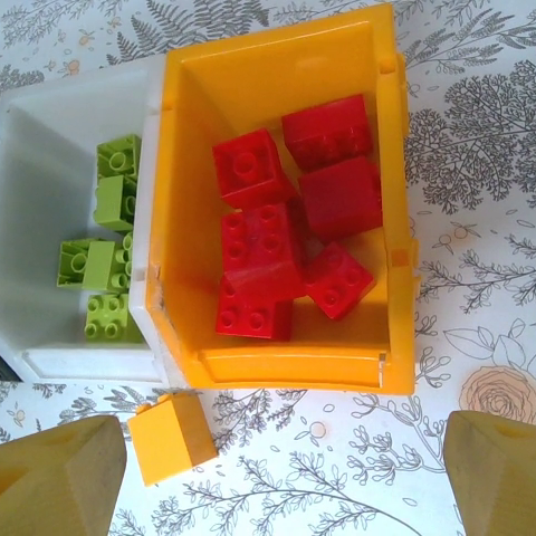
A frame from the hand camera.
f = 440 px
Operator: Which direction, right or left, would a robot push the white bin at (36, 179) to get it to the orange bin at (276, 78)?
Robot: right
Operator: Should the robot shift its gripper right or left to make more space between the gripper and the loose orange-yellow block at (173, 438)?
Robot: right
Operator: Avoiding the loose orange-yellow block at (173, 438): gripper up or down in frame?
Robot: up
